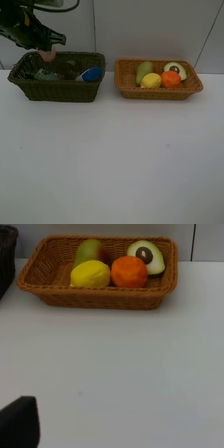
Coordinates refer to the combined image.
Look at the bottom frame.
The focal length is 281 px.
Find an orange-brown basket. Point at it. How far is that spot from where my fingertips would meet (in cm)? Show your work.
Where the fingertips would meet: at (153, 409), depth: about 12.0 cm
Orange-brown basket: at (100, 298), depth: about 52.8 cm
Ahead = object depth - fingertip depth = 52.8 - 12.0 = 40.8 cm
Right of the fingertips: about -8.3 cm
Down from the fingertips: about -10.3 cm
Distance = sqrt(ahead^2 + right^2 + down^2) = sqrt(40.8^2 + (-8.3)^2 + (-10.3)^2) = 42.9 cm
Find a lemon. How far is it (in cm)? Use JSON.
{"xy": [90, 275], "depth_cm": 52.7}
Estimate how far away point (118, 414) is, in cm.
41.1
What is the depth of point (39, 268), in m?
0.58
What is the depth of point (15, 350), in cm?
50.1
